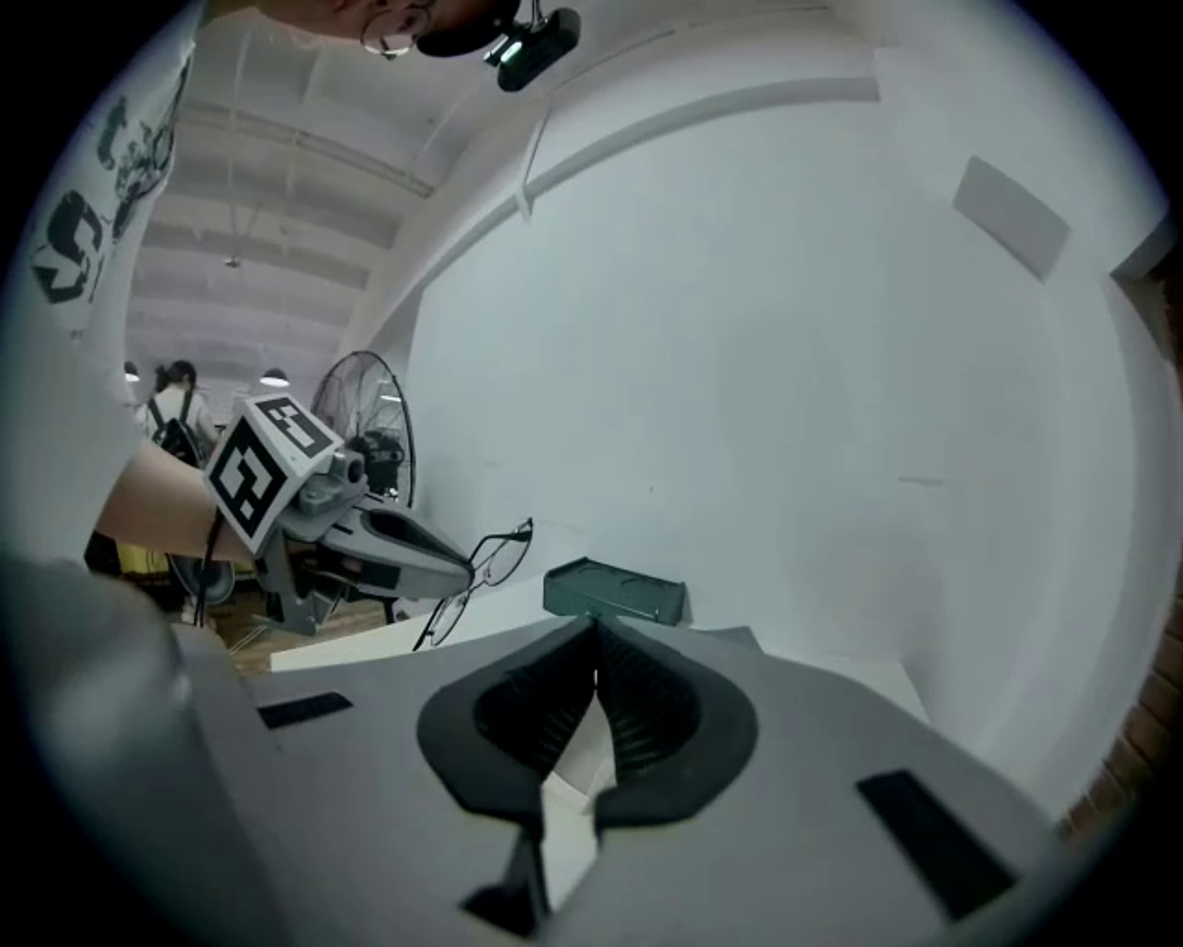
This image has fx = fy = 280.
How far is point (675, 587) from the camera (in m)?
0.511
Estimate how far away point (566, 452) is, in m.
0.709
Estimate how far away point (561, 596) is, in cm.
52.1
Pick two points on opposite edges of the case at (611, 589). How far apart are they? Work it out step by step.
Physical size ≈ 28.3 cm
Opposite edges: (543, 583), (687, 597)
Apparent size = √((687 - 543)² + (597 - 583)²) = 145 px
